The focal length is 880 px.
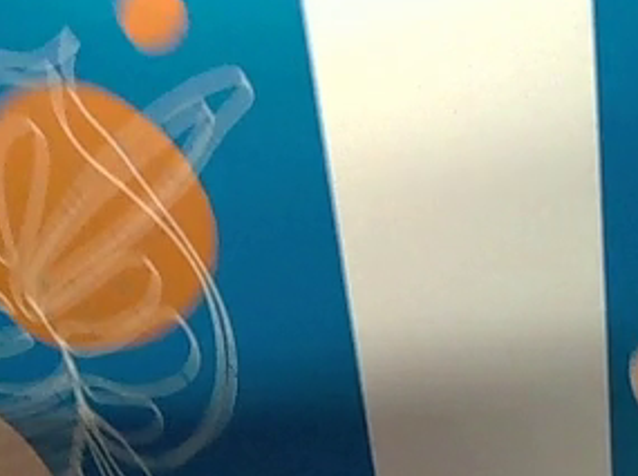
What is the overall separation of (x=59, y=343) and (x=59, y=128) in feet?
0.442

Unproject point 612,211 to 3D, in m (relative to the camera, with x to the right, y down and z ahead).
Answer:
(0.132, -0.011, 0.430)

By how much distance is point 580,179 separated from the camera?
42.7cm

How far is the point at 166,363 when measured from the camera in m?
0.509

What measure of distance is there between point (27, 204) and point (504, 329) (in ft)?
0.883

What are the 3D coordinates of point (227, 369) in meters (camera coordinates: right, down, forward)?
(-0.053, 0.076, 0.502)

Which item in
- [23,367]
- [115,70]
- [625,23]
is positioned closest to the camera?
[625,23]

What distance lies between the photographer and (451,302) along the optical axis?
1.511 ft

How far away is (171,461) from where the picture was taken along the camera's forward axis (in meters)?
0.533

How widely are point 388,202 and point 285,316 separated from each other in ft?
0.282

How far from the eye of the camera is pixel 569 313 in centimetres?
45.0

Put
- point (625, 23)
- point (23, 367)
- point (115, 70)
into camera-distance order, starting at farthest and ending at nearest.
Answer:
point (23, 367), point (115, 70), point (625, 23)

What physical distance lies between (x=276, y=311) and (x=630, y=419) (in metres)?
0.187

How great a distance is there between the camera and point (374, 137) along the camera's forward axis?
1.441ft

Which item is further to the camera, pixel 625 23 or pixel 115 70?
pixel 115 70

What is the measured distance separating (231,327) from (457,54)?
187 millimetres

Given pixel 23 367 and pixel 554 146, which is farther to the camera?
pixel 23 367

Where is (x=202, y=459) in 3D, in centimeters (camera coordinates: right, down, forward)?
(-7.1, 13.6, 52.7)

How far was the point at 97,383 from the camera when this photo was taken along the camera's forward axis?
0.525 metres

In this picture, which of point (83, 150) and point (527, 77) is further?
point (83, 150)

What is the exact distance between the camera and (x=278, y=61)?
1.429 feet

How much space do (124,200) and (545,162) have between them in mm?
216

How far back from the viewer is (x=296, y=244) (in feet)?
1.531
